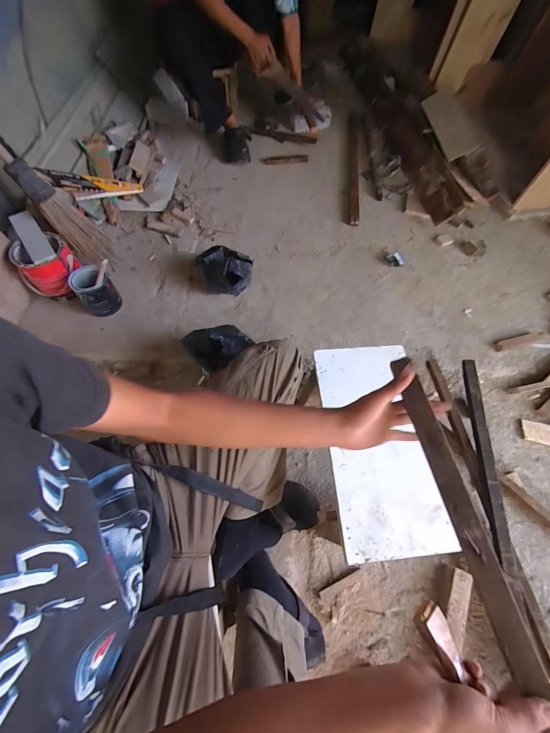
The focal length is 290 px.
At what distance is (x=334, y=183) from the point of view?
1384 mm

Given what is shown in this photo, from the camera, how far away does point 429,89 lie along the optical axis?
158.9cm

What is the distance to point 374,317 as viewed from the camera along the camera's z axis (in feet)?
3.400

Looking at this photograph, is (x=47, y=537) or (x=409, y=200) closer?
(x=47, y=537)

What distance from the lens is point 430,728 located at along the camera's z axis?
0.263m

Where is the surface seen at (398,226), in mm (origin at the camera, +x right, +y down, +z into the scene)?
(532, -601, 1265)

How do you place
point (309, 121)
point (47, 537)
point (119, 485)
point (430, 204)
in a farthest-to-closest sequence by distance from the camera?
point (309, 121) → point (430, 204) → point (119, 485) → point (47, 537)

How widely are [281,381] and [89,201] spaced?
3.646 ft

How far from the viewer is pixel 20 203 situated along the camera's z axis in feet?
3.292

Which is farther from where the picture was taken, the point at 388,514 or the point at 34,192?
the point at 34,192

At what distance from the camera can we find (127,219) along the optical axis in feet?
3.945

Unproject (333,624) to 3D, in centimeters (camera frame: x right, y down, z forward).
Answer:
(13.7, 60.1, 68.6)

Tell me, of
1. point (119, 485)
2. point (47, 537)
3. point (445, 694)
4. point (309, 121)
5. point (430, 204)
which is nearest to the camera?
point (47, 537)

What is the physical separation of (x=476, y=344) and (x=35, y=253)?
1.442m

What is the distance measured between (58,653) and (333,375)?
57.2cm

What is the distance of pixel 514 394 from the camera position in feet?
3.119

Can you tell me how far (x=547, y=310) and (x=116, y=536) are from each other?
1460 mm

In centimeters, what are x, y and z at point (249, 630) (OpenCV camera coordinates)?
(-4.6, 47.2, 52.5)

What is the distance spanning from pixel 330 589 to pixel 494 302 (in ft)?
3.581

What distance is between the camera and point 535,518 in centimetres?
79.3

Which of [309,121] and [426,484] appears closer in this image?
[426,484]

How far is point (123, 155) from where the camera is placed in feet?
4.229

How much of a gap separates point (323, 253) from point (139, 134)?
1.082m
